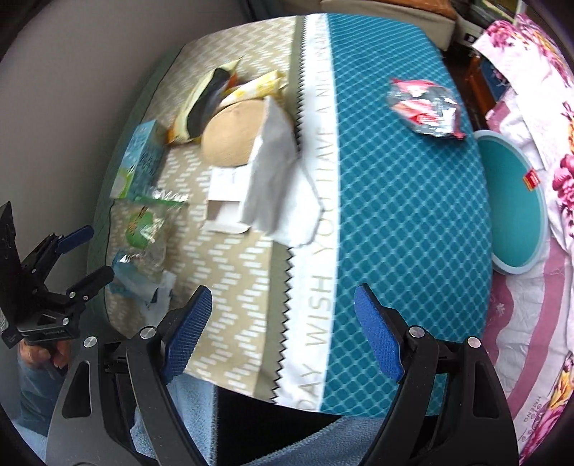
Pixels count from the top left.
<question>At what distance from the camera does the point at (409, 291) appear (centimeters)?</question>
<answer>around 17.2cm</answer>
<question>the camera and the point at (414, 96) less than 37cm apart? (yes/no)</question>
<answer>yes</answer>
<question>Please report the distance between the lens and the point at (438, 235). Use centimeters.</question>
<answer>around 17.4cm</answer>
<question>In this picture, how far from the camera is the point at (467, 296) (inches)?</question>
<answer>around 6.1in</answer>
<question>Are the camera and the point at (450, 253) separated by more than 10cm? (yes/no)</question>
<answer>yes</answer>
